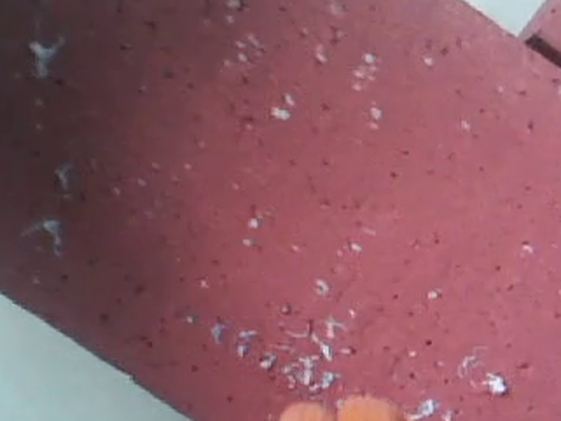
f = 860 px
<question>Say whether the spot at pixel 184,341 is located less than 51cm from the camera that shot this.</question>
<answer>Yes.</answer>
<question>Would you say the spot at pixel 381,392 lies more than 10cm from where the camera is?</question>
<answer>Yes.</answer>
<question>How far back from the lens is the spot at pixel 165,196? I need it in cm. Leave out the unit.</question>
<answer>20.8</answer>
